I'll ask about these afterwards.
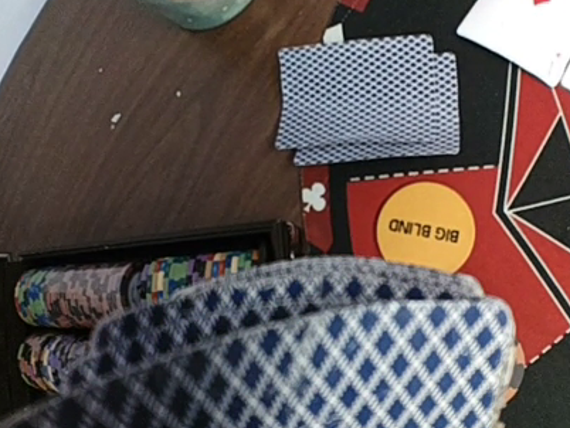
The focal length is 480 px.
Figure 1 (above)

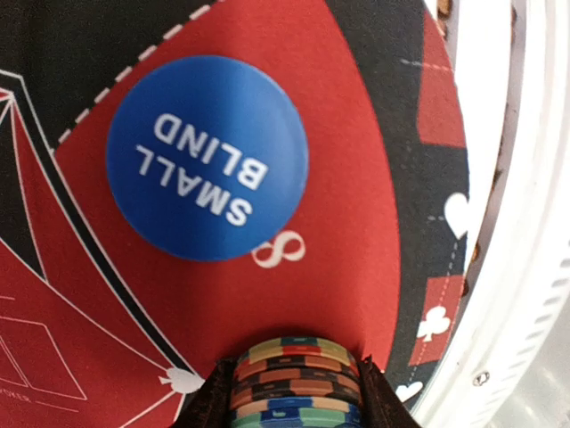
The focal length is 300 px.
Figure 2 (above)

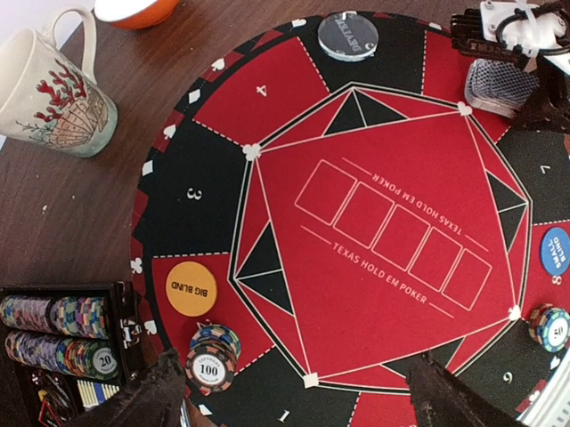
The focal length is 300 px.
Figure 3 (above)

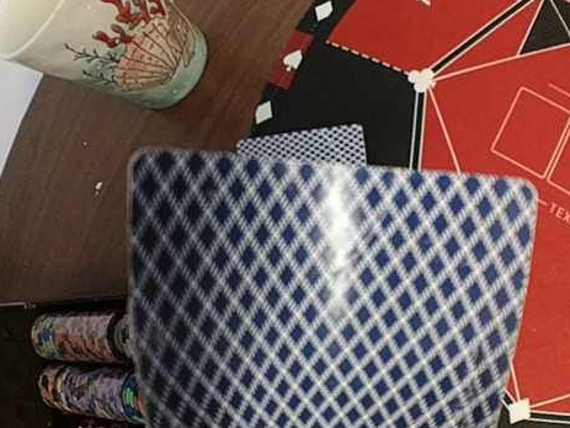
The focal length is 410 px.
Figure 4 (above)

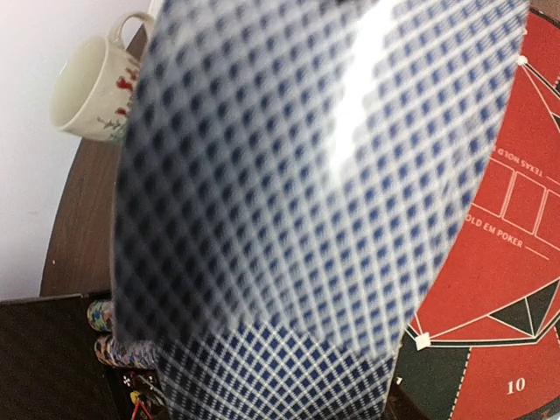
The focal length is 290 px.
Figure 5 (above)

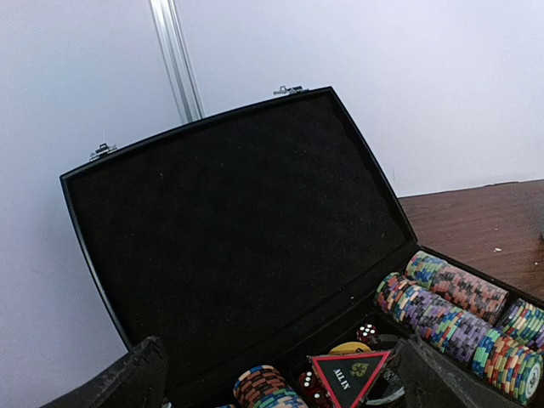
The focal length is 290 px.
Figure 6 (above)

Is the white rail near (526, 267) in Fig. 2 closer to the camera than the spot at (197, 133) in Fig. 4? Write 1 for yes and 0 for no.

1

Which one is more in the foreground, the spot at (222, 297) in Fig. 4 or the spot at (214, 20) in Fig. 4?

spot at (222, 297) in Fig. 4

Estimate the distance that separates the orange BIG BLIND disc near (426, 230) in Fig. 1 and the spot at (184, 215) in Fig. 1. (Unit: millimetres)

143

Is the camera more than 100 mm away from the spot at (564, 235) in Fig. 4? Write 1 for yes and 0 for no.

1

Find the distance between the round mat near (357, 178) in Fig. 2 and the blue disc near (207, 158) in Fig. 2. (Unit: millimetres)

36

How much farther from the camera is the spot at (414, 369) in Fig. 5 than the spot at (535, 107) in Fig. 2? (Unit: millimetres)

143

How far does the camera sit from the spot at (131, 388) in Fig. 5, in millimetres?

287

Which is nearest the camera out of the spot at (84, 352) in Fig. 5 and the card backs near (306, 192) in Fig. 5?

card backs near (306, 192) in Fig. 5

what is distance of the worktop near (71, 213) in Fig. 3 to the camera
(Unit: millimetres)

270

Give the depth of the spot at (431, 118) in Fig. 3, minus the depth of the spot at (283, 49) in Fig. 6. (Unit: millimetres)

-148

